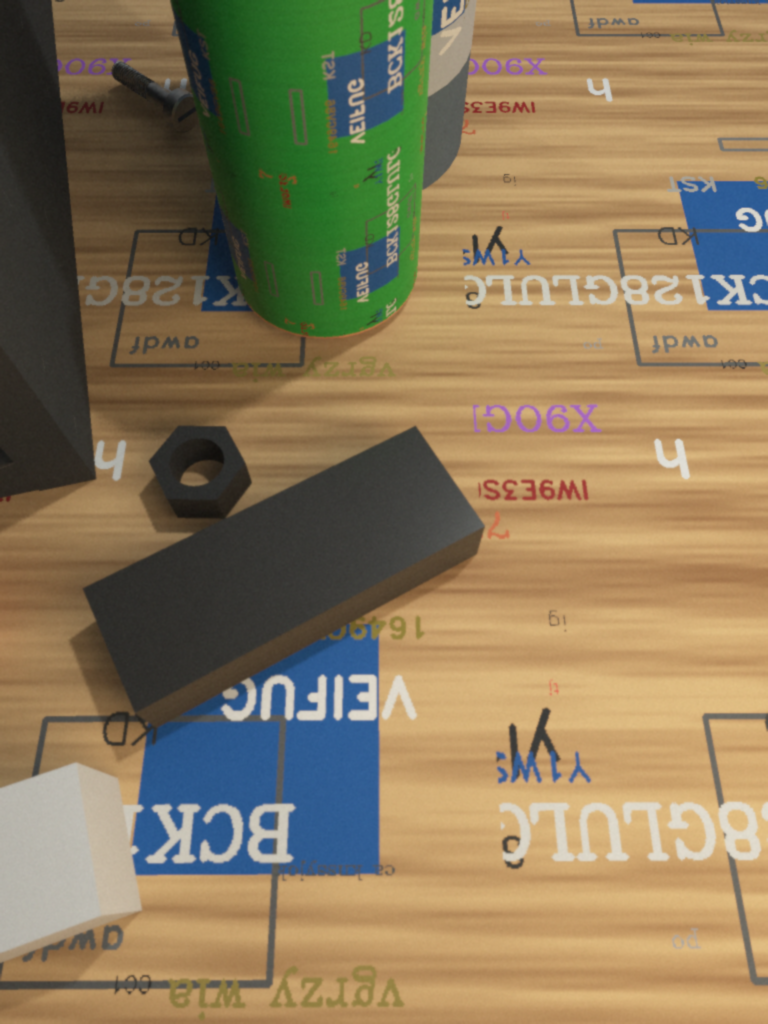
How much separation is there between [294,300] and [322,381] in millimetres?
29

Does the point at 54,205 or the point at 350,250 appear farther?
the point at 54,205

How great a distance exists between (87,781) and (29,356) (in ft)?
0.36

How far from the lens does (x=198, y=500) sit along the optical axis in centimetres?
22.5

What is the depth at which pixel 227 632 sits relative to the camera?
19.9cm

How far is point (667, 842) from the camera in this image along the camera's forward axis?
0.20 meters

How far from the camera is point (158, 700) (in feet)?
0.63

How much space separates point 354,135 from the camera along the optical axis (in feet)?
0.64

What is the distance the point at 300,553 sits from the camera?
8.24 inches

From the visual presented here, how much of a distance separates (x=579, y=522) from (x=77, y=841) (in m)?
0.16

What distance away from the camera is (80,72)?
0.33 m

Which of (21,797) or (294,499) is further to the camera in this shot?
(294,499)

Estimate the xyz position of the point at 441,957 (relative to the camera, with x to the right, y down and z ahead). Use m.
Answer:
(0.014, 0.109, 0.185)

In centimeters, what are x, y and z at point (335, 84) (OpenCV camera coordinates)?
(-1.2, -10.2, 18.0)

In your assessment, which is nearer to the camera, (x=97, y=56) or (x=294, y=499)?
(x=294, y=499)

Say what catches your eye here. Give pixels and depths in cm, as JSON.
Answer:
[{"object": "nut", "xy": [192, 452], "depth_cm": 24.0}]

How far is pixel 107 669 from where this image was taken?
21.6 cm

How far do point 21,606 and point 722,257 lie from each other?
0.894ft
